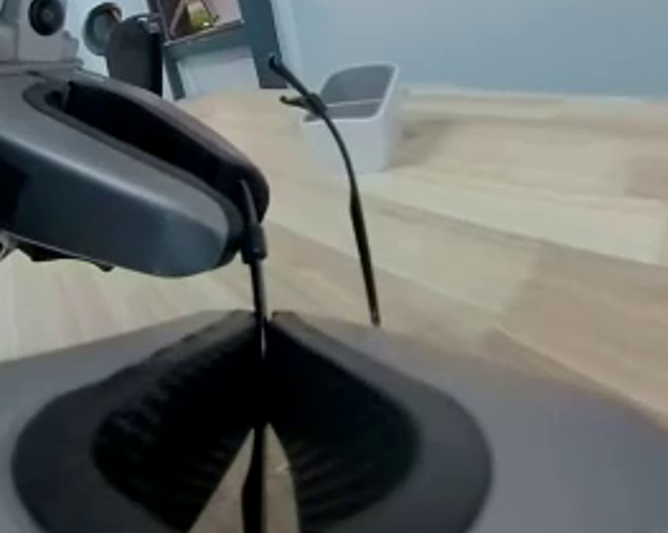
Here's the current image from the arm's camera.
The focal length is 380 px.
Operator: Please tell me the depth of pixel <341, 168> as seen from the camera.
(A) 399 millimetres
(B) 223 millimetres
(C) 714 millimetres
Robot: A
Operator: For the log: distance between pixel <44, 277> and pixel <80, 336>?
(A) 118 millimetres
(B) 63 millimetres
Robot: A
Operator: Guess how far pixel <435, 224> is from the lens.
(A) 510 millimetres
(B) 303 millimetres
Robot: B
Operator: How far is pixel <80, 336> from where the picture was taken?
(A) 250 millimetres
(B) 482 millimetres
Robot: A
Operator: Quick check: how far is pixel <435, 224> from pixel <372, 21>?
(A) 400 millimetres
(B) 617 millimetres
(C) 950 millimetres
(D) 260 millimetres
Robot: C
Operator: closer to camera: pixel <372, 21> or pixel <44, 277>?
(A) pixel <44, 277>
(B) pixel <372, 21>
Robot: A
